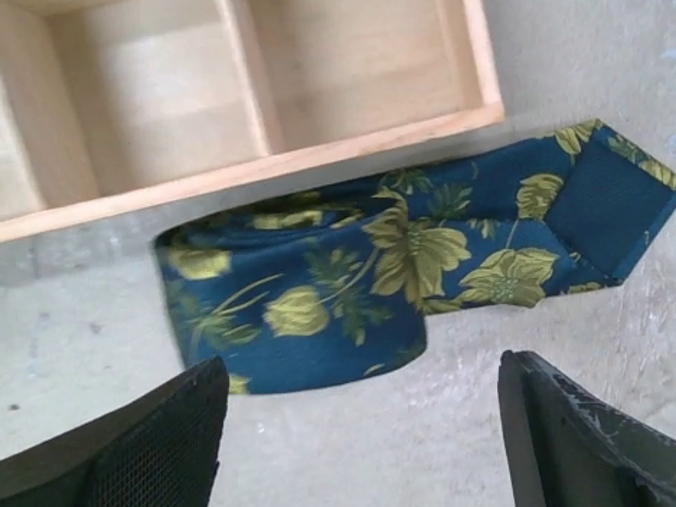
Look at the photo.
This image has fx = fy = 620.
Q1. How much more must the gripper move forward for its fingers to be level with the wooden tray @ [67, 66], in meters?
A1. approximately 0.135 meters

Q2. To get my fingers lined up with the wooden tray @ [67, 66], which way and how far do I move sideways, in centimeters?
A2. left: 12.4 centimeters

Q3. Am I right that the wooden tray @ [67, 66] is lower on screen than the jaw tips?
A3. no

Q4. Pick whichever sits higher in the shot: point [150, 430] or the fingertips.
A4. the fingertips

